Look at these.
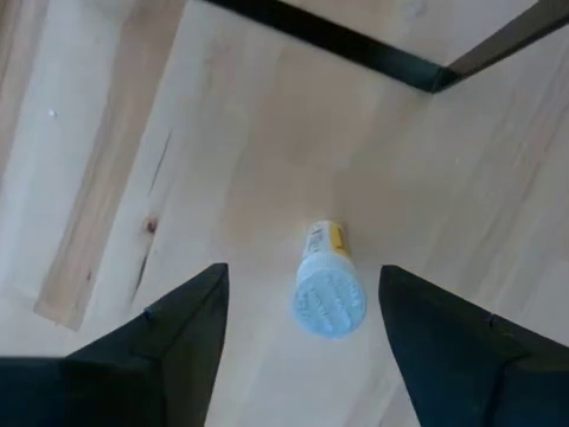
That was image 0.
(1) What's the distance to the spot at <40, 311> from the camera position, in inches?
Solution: about 7.2 inches
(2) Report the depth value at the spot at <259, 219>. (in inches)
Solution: about 6.5 inches
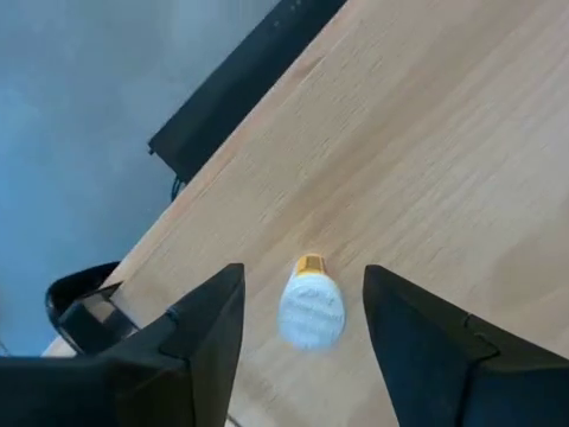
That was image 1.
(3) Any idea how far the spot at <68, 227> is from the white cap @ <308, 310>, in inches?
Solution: about 51.9 inches
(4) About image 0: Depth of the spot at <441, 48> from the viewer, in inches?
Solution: about 5.8 inches
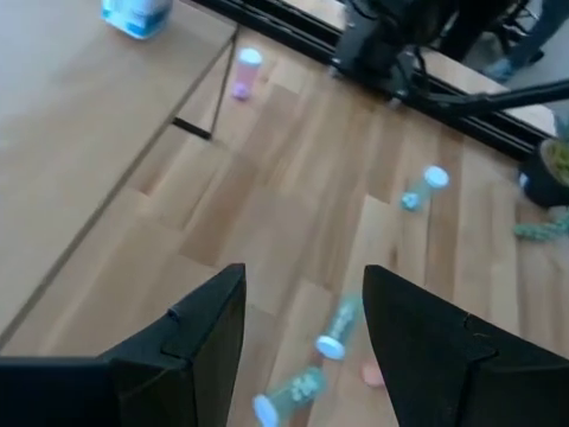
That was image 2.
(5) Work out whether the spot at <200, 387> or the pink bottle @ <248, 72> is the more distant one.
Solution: the pink bottle @ <248, 72>
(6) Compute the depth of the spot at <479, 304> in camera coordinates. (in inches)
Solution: about 17.6 inches
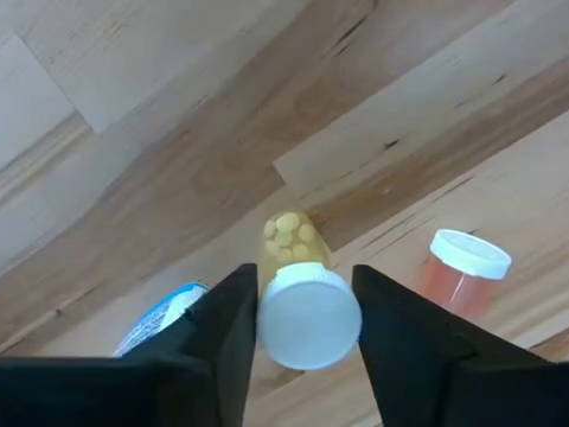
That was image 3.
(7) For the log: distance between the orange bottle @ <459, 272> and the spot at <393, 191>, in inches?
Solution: about 1.5 inches
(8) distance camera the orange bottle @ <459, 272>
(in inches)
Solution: about 5.6 inches
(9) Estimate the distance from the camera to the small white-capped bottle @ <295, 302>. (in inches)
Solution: about 3.5 inches
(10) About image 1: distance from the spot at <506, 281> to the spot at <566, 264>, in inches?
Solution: about 1.0 inches
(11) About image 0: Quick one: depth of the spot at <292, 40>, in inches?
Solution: about 6.0 inches
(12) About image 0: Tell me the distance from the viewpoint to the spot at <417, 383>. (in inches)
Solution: about 3.3 inches
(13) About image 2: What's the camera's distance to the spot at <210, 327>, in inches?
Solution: about 2.7 inches
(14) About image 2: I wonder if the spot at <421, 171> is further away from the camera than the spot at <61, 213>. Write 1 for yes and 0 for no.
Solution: 1
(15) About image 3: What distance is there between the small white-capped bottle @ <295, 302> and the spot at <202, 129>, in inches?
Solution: about 3.1 inches
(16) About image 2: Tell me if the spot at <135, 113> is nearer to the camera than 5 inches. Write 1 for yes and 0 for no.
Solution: 0
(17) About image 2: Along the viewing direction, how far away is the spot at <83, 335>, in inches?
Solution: about 12.3 inches
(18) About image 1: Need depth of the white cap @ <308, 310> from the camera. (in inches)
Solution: about 3.9 inches
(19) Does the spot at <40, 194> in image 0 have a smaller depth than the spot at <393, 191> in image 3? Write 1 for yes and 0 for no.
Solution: 0
